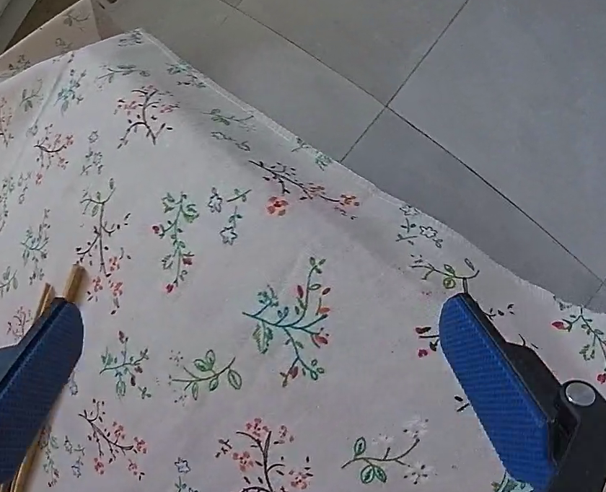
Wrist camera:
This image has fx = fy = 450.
In the real scene, the spot at pixel 161,195 and the spot at pixel 141,159 are separated by 31 millimetres, point to point.
A string stretched from the spot at pixel 442,167 to the spot at pixel 234,252 would measure 297 millimetres.
From the viewpoint of this photo, the spot at pixel 442,167 is 438 millimetres away.
The estimated distance from the spot at pixel 9,425 to the spot at pixel 454,239 is 203 millimetres.
